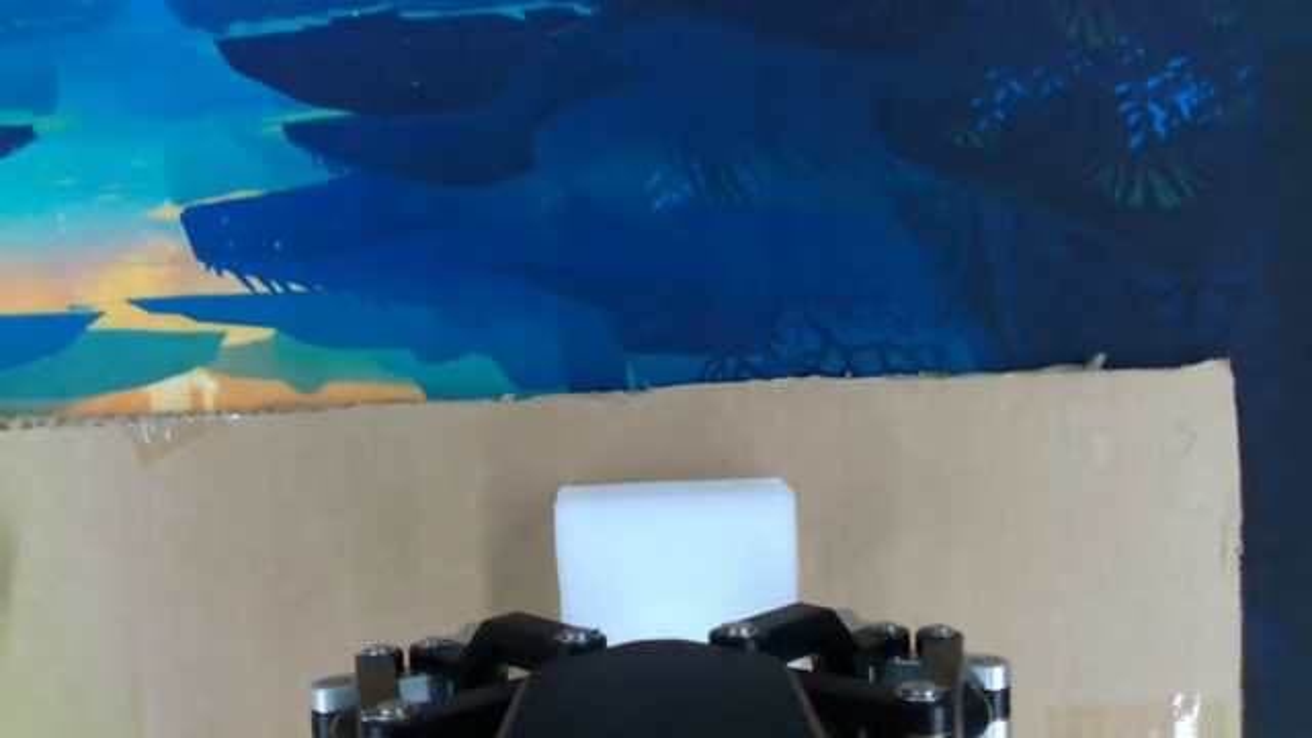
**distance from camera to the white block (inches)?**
10.3in

